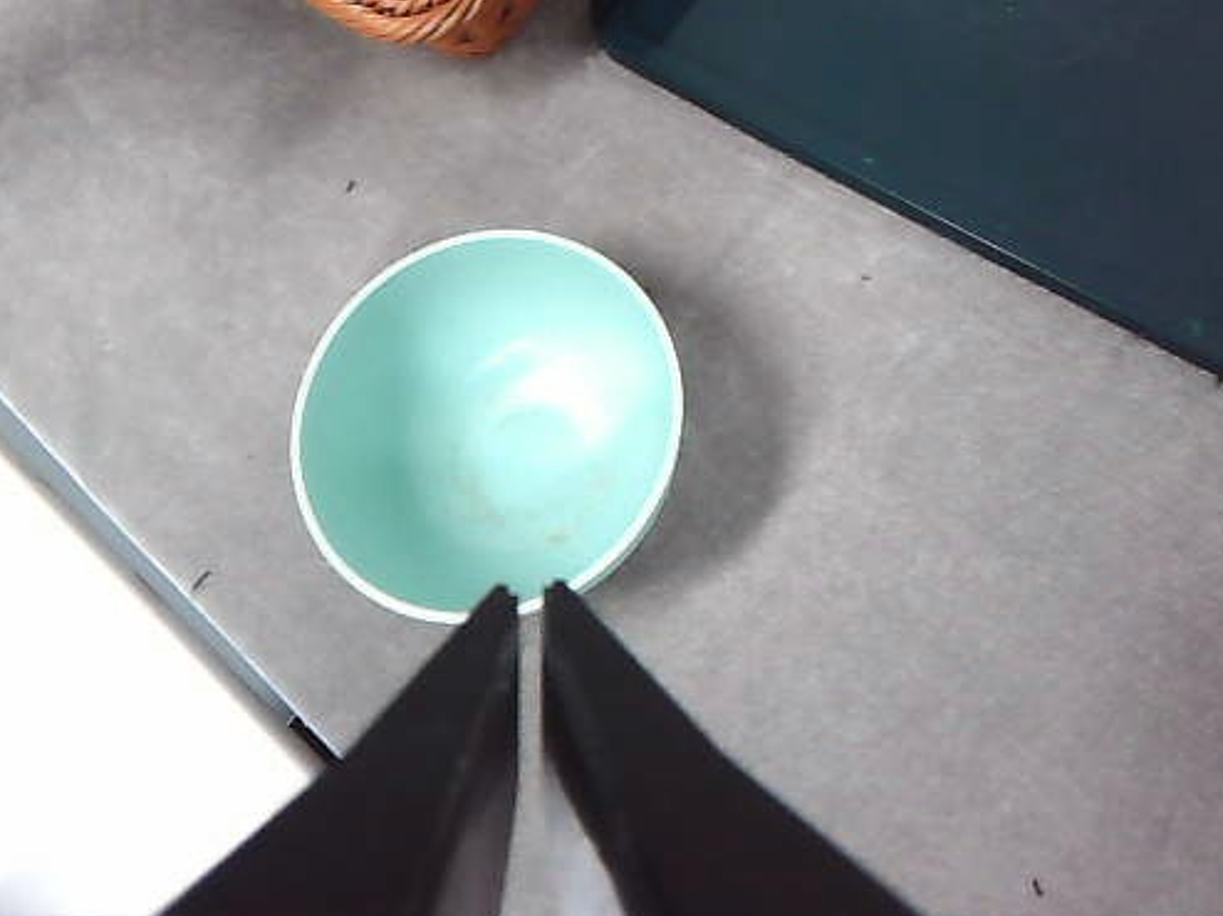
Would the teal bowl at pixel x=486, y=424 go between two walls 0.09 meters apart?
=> Nope
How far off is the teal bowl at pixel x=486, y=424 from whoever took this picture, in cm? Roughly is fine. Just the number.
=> 38
